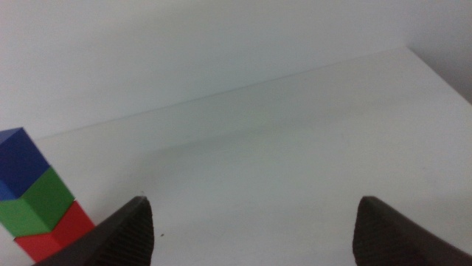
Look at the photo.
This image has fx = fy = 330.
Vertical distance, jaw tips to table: 6.4 inches.
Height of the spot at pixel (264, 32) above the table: 3.7 inches.
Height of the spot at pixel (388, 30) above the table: 1.5 inches.
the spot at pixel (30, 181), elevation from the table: 4.1 inches.
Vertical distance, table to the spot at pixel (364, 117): 0.0 inches.
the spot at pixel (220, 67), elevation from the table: 2.2 inches.
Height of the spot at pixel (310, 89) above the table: 0.0 inches.
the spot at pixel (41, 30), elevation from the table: 8.1 inches.
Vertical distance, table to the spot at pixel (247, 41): 3.4 inches.
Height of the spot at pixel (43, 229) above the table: 2.2 inches.
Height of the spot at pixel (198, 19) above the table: 5.8 inches.
